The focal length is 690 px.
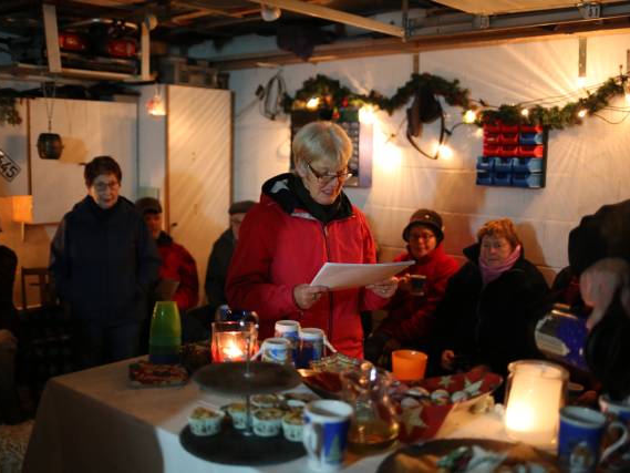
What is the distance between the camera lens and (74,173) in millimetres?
4899

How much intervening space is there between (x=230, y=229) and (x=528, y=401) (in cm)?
294

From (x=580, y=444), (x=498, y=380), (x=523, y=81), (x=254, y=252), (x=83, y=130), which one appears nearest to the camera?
(x=580, y=444)

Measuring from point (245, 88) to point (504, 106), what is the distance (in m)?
2.36

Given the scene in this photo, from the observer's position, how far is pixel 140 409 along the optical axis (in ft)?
5.55

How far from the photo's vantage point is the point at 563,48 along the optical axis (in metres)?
3.63

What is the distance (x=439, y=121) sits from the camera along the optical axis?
4.19 metres

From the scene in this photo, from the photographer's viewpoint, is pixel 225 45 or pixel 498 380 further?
pixel 225 45

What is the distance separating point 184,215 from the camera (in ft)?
17.4

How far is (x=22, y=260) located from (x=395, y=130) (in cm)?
277

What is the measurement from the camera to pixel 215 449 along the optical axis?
4.74 ft

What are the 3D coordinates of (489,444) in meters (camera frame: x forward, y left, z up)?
(1.47, -0.37, -0.45)

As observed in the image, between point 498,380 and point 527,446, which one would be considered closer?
point 527,446

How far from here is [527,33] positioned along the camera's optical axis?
12.1ft

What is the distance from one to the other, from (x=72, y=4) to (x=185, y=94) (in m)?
1.09

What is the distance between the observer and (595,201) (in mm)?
3592

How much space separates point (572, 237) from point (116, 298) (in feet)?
8.73

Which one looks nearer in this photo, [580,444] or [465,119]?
[580,444]

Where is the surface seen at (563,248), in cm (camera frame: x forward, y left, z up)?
(368, -133, -7)

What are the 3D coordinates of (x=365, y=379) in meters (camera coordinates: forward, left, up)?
(1.52, -0.11, -0.32)

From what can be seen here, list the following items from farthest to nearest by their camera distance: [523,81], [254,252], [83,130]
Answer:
[83,130] → [523,81] → [254,252]

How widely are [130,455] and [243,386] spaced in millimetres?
484

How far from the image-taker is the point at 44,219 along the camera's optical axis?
480 cm
